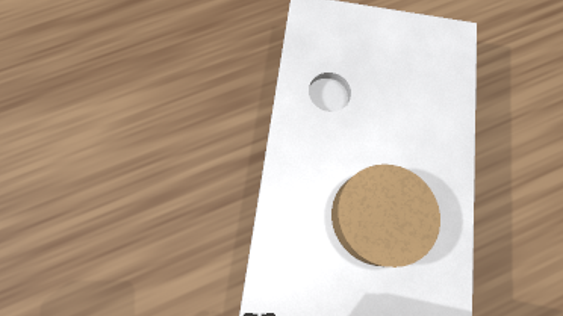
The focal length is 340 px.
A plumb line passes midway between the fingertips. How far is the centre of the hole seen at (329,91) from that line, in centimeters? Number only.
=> 11
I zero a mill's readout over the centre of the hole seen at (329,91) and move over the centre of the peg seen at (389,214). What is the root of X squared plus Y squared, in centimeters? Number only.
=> 6
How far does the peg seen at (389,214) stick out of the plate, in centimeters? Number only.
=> 1
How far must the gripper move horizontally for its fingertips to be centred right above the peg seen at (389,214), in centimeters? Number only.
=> 7
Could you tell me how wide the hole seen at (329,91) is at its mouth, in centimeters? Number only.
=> 2
